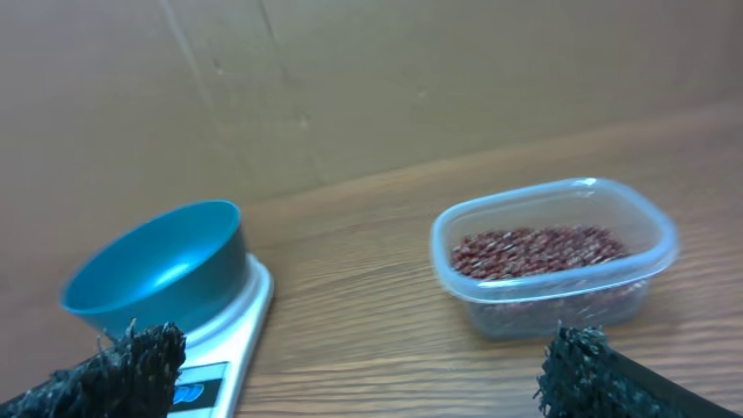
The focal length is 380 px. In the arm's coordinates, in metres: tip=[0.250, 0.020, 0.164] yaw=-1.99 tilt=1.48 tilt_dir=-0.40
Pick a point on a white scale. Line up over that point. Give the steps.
White scale: pixel (221, 343)
Going straight down, the gripper lands: below the image
Gap right in the image ≈ -0.178 m
Gap up in the image ≈ 0.167 m
Image right, in the arm's axes = (cos(yaw), sin(yaw)) = (cos(-1.99), sin(-1.99)) = (-0.407, -0.913)
Image up, in the arm's axes = (-sin(yaw), cos(yaw)) = (0.913, -0.407)
Move = gap right × image right + gap up × image up = -0.178 × (-0.407, -0.913) + 0.167 × (0.913, -0.407) = (0.225, 0.095) m
Goal = tip + move = (0.250, 0.020) + (0.225, 0.095) = (0.475, 0.115) m
Length of the move = √(0.225² + 0.095²) = 0.244 m
Already lined up (within 0.02 m)? 0.244 ≥ 0.02, so no
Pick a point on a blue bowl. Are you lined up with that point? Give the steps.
Blue bowl: pixel (132, 274)
Going straight down, the gripper lands: below the image
Gap right in the image ≈ -0.298 m
Gap up in the image ≈ 0.251 m
Image right, in the arm's axes = (cos(yaw), sin(yaw)) = (cos(-1.99), sin(-1.99)) = (-0.407, -0.913)
Image up, in the arm's axes = (-sin(yaw), cos(yaw)) = (0.913, -0.407)
Move = gap right × image right + gap up × image up = -0.298 × (-0.407, -0.913) + 0.251 × (0.913, -0.407) = (0.350, 0.170) m
Goal = tip + move = (0.250, 0.020) + (0.350, 0.170) = (0.600, 0.190) m
Length of the move = √(0.350² + 0.170²) = 0.389 m
Lined up (within 0.02 m)? 0.389 ≥ 0.02, so no
